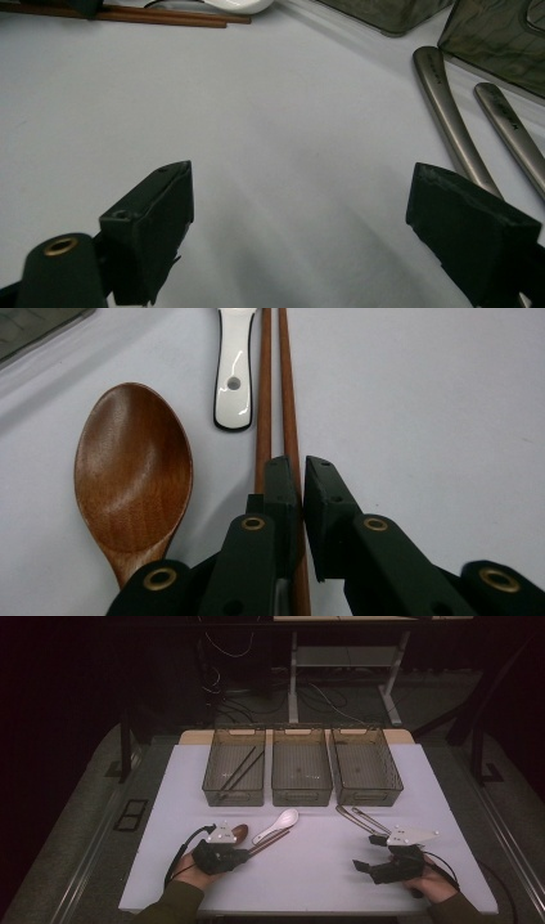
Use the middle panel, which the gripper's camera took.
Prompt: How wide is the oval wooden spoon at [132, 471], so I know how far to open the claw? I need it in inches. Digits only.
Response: 1.7

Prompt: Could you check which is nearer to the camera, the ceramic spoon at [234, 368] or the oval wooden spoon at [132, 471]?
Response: oval wooden spoon

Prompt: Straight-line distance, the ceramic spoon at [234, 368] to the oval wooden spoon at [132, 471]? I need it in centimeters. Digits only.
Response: 6.4

